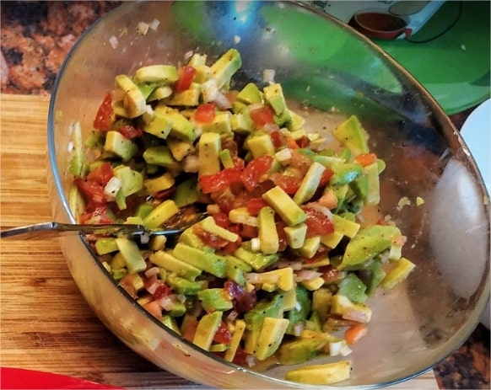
the avocado chunk near (x=321, y=373) camera distance (millimeters):
452
the point at (x=407, y=49)-the point at (x=206, y=237) closer to camera:
point at (x=206, y=237)
Distance (the point at (x=407, y=49), the diced tomato near (x=219, y=179)) (millimeters):
202
